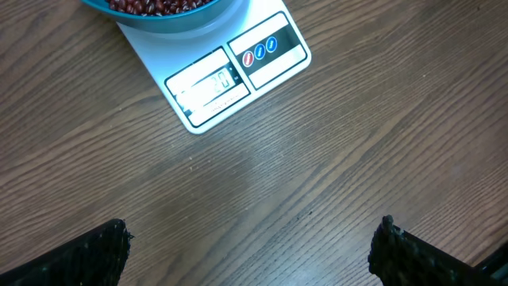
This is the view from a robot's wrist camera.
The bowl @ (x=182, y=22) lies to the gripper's left.
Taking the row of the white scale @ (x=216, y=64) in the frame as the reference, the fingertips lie below it.
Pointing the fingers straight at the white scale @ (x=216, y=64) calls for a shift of 1.5 in left and 1.2 in up.
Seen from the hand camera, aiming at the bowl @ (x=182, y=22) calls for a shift up.
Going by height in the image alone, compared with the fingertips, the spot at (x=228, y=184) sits higher.
